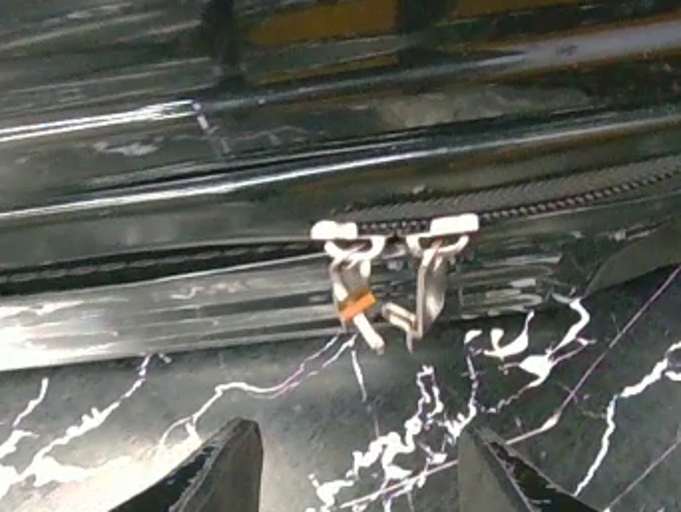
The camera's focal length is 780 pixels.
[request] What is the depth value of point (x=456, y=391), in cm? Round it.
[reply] roughly 26 centimeters
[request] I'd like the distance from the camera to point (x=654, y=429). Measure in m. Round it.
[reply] roughly 0.25 meters
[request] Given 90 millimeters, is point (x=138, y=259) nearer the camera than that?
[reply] no
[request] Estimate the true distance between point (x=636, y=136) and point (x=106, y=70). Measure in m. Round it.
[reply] roughly 0.09 meters
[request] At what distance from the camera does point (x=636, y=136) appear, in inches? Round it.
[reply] roughly 5 inches
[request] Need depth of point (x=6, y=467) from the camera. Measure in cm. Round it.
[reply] roughly 27 centimeters
